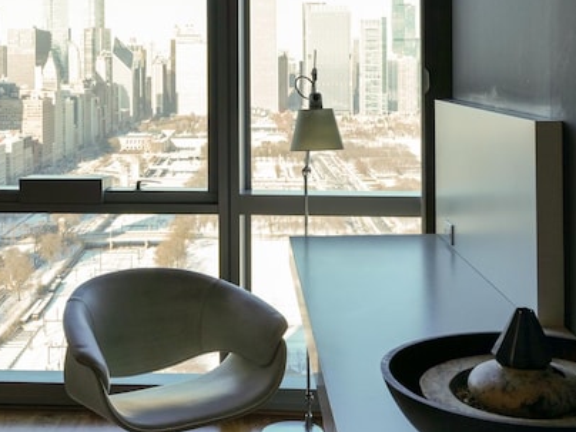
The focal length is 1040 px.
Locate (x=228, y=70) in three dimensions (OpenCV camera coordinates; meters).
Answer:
(-0.26, -0.64, 4.59)

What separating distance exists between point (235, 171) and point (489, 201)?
5.58 ft

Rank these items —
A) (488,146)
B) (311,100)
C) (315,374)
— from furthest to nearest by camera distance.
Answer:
(311,100) → (488,146) → (315,374)

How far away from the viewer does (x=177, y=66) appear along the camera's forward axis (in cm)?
469

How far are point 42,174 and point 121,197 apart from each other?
390mm

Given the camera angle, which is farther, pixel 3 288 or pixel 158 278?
pixel 3 288

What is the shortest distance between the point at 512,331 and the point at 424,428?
18 cm

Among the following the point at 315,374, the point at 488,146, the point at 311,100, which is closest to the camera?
the point at 315,374

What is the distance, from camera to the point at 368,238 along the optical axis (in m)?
4.09

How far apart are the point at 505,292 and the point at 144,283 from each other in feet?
4.51

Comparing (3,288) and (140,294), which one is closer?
(140,294)

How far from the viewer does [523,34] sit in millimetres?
3032

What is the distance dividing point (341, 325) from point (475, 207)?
3.06 ft

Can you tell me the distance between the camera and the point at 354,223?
467cm

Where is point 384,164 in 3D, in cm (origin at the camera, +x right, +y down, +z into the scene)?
(43, -23, 467)

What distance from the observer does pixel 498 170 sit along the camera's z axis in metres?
3.01

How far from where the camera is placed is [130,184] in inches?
186

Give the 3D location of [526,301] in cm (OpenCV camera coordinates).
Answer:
(60, 22, 264)

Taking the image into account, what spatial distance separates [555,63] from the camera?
2677 millimetres

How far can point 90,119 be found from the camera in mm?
4708

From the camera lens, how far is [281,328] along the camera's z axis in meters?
3.44

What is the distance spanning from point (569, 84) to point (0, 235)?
300cm
